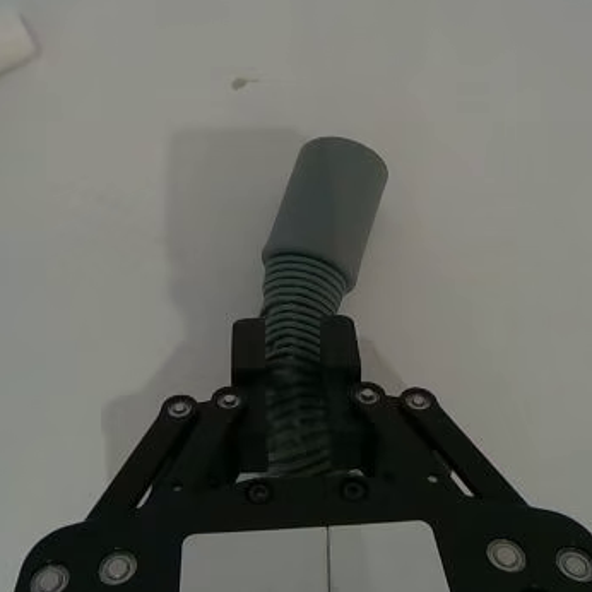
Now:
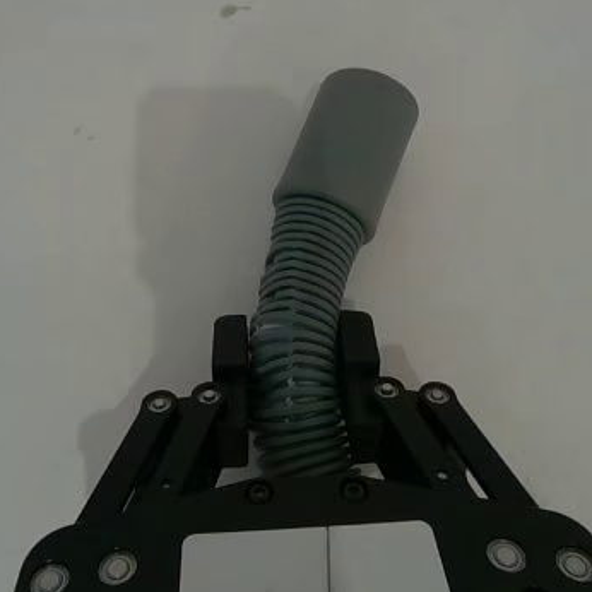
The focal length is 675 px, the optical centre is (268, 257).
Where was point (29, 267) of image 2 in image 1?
[75, 336]
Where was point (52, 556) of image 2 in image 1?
on the gripper
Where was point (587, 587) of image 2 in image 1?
on the gripper
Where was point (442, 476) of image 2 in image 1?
on the gripper
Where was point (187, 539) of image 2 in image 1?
on the gripper
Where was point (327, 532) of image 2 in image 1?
on the gripper
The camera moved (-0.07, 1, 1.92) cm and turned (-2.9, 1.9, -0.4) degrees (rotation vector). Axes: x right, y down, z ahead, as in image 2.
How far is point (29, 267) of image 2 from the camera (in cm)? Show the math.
In image 1: (75, 336)
Lens distortion: small
Without the rotation = (75, 336) rotated by (2.9, -1.9, 0.4) degrees = (51, 301)
Parallax in y = 301 - 267 = 34 px
Pixels from centre = 301 - 257 = 44 px
Depth = (focal length * move down - pixels from centre * move ahead) / parallax = (675 * 1 - 44 * 1.92) / 34 = (675 - 84.48) / 34 = 590.52 / 34 = 17.4 cm
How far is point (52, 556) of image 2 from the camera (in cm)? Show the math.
In image 1: it moves with the camera, so can't triangulate
Estimated depth ~ 10.5 cm
